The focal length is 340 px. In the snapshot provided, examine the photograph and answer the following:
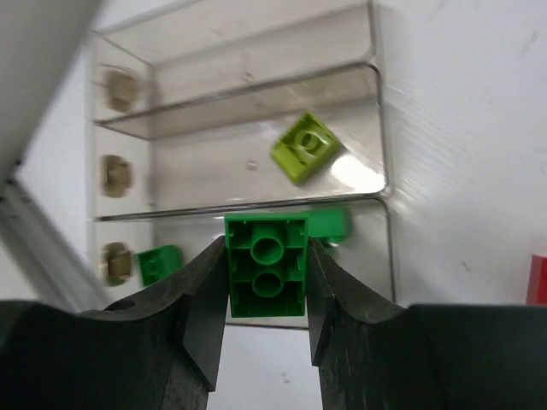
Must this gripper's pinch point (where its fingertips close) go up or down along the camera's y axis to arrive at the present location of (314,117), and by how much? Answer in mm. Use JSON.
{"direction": "up", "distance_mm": 80}

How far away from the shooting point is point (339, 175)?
257 mm

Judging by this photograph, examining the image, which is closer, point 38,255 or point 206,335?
point 206,335

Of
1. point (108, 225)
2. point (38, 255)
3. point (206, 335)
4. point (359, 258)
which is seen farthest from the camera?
point (38, 255)

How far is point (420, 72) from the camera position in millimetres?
241

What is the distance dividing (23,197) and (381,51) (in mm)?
449

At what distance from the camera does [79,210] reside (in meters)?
0.365

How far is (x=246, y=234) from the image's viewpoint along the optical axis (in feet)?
0.453

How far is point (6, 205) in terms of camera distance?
1.427ft

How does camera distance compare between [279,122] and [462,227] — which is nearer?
[462,227]

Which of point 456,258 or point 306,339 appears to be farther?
point 306,339

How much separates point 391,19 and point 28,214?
0.455m

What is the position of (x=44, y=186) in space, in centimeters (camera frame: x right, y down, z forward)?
(-27.7, -1.9, 38.9)

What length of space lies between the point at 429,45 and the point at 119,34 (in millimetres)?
248

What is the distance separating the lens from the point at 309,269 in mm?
116

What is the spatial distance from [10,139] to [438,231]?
1.678ft

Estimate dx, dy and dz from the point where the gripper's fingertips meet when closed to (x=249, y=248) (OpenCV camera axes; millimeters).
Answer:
(-6, -1, -16)

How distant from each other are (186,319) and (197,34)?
288 mm

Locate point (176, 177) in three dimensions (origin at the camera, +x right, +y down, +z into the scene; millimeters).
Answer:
(-98, -24, 315)

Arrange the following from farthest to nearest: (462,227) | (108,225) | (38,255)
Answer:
(38,255)
(108,225)
(462,227)

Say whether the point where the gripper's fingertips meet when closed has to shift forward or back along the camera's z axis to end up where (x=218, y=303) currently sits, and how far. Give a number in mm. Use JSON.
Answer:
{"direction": "back", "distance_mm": 34}

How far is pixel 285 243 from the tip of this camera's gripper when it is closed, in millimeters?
17

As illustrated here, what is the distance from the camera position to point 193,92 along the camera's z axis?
31.4 centimetres

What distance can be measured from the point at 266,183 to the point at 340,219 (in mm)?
81

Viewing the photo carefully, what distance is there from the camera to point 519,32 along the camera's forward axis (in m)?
0.219

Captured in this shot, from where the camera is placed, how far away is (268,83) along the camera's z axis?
9.88 inches

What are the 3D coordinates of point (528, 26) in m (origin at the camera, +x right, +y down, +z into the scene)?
(0.162, -0.116, 0.217)
